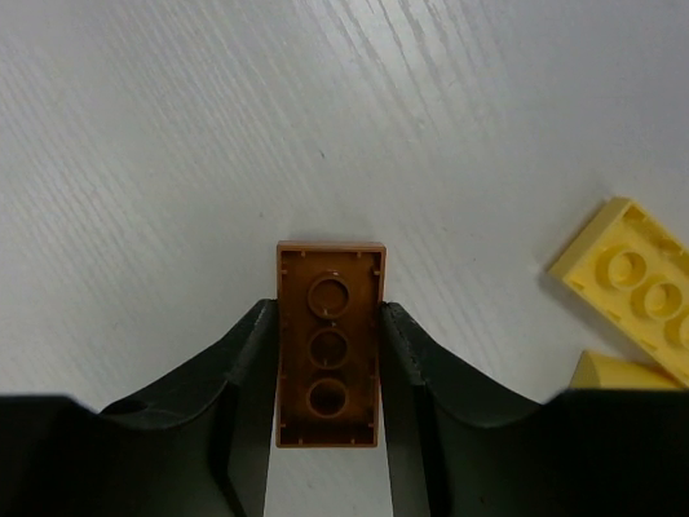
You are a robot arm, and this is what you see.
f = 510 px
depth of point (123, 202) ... 14.9 cm
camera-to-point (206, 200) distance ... 15.0 cm
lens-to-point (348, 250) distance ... 14.4 cm
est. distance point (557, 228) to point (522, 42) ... 5.7 cm
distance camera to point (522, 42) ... 14.8 cm
